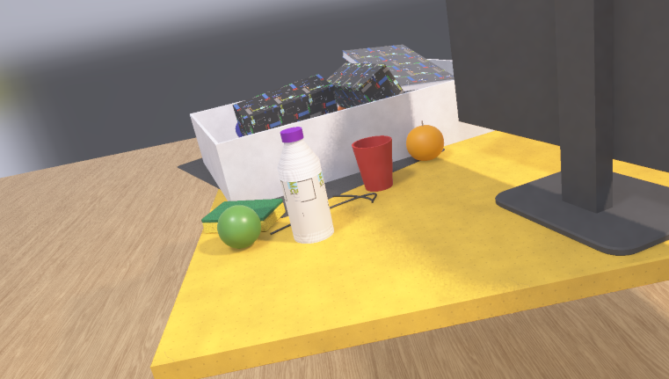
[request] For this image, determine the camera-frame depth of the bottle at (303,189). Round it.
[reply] 69 centimeters.
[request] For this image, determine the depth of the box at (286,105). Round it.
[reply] 104 centimeters.
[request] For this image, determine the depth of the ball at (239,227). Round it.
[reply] 71 centimeters.
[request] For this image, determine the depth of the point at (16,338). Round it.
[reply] 222 centimeters.
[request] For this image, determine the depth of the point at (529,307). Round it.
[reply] 54 centimeters.
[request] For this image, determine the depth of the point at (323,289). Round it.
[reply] 60 centimeters.
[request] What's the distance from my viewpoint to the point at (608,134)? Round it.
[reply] 60 centimeters.
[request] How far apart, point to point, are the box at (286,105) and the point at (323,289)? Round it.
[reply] 54 centimeters.
